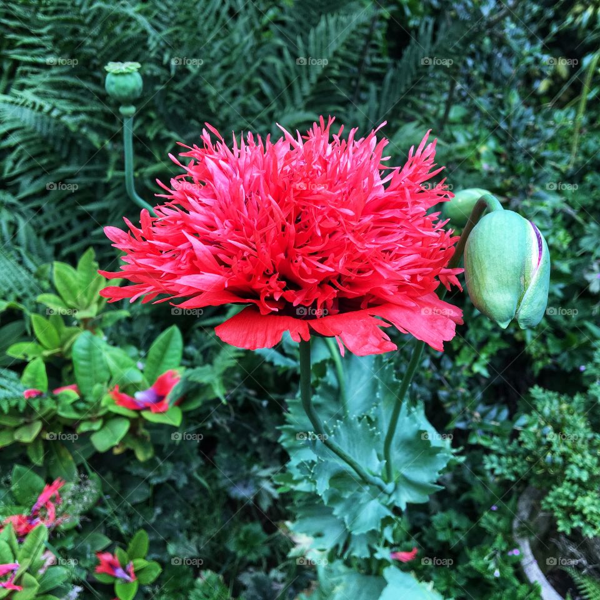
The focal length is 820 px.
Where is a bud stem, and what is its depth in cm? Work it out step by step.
Pixel: (418, 346)
Opposite edges: (385, 474), (485, 194)
Size in pixels = sqrt((485 - 385)**2 + (474 - 194)**2) = 297 px
Actual size ~ 8.7 cm
Depth = focal length * actual size / size in pixels = 820 * 8.7 / 297 = 24.0 cm
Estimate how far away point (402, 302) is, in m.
0.210
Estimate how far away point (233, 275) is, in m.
0.207
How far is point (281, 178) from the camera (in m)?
0.218
